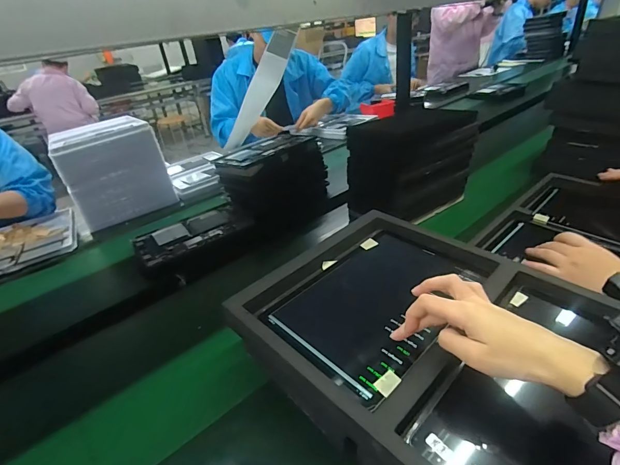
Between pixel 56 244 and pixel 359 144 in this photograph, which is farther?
pixel 56 244

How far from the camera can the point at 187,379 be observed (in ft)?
1.634

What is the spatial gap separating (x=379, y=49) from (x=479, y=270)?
1818mm

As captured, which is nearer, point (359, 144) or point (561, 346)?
point (561, 346)

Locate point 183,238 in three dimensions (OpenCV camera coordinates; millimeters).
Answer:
(-286, 14, 793)

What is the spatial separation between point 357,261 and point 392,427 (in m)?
0.236

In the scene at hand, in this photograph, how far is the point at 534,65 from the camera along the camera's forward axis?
217.2 cm

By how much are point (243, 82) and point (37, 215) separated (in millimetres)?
864

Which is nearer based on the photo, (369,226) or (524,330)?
(524,330)

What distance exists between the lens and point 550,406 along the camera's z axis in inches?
12.47

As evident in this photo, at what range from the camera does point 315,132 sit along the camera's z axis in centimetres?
143.8

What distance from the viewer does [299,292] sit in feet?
1.449

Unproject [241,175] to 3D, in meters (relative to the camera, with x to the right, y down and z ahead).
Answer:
(-0.163, -0.137, 0.838)

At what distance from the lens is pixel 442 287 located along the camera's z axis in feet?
1.103

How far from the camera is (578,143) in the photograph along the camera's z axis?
0.815 metres

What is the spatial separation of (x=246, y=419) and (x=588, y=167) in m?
0.902

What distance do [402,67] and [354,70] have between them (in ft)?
2.161

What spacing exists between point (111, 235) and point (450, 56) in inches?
83.71

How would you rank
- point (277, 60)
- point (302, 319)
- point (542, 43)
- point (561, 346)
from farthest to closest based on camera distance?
point (542, 43) → point (277, 60) → point (302, 319) → point (561, 346)

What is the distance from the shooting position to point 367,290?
447 mm

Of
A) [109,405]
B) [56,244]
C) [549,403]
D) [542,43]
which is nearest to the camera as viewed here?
[549,403]

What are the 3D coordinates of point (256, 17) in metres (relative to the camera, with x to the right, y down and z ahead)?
(-0.046, -0.185, 0.303)

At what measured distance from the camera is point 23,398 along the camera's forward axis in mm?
559
